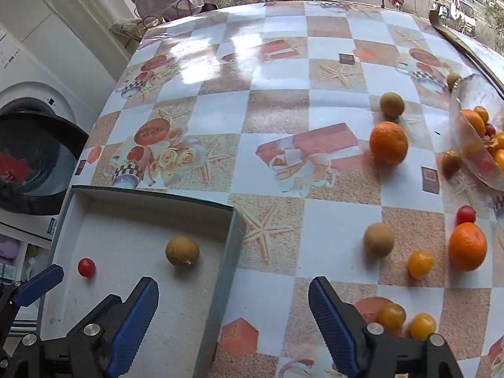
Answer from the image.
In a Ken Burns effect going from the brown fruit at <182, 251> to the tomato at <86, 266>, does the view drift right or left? left
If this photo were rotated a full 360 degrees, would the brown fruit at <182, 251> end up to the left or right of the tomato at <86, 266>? right
